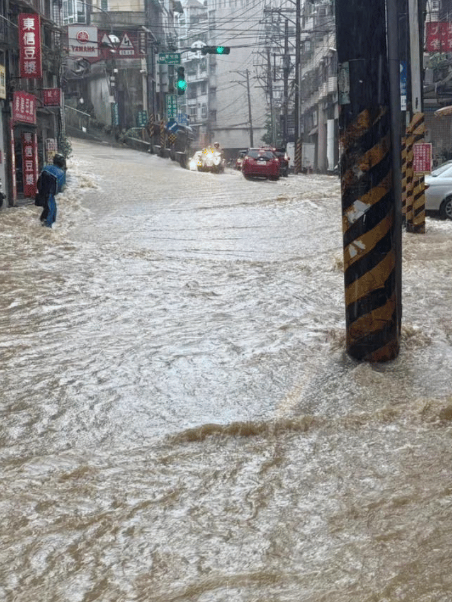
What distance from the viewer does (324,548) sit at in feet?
14.1

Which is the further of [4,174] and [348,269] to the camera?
[4,174]

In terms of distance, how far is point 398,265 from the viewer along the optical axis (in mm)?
7918

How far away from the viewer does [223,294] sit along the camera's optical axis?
11946mm

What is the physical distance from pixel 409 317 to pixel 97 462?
16.6 feet

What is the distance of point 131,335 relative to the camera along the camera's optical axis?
30.8 feet

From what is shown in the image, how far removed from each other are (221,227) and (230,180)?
23684mm

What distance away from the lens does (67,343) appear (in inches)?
356

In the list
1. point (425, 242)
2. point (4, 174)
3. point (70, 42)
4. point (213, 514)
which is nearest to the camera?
point (213, 514)

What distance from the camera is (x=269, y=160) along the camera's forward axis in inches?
1821

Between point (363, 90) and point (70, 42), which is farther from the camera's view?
point (70, 42)

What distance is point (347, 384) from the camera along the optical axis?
23.9 feet

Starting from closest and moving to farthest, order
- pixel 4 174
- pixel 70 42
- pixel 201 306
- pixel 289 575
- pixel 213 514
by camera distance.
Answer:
pixel 289 575
pixel 213 514
pixel 201 306
pixel 4 174
pixel 70 42

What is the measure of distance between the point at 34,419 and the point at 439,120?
122 feet

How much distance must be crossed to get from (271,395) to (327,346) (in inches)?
69.1

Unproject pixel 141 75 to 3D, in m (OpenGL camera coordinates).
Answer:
(-5.89, 15.70, -71.70)

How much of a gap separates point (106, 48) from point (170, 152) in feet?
24.4

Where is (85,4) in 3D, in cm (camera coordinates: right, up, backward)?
(-1004, 2118, -7363)

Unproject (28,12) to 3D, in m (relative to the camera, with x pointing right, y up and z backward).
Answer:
(-6.97, 10.15, -36.29)

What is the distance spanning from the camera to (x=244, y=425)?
243 inches

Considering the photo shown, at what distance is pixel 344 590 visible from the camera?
3.87 meters

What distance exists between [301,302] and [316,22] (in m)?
67.2

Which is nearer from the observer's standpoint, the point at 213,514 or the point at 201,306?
the point at 213,514
